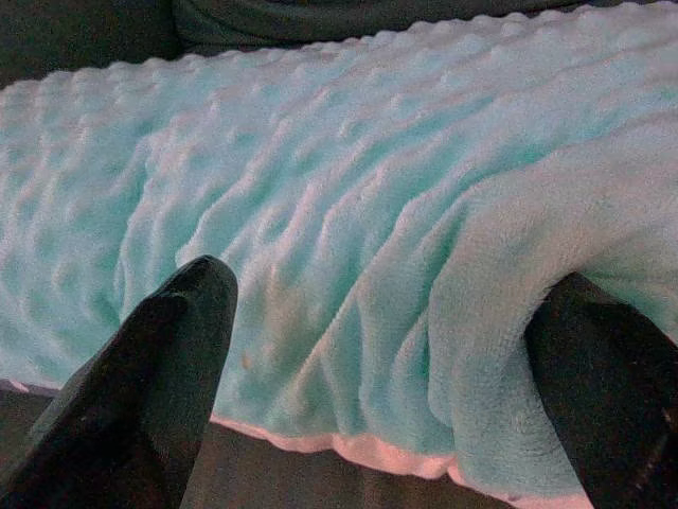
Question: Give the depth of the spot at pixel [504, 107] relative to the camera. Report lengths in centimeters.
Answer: Its depth is about 11.9 cm.

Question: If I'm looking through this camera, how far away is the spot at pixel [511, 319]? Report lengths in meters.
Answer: 0.087 m.

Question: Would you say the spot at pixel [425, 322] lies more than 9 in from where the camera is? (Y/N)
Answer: N

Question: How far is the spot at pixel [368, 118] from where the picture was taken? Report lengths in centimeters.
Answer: It's about 13.9 cm away.

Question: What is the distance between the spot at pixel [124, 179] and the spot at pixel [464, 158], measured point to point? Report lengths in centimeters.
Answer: It's about 12.1 cm.

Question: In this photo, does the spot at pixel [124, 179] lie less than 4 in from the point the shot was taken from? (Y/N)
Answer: N

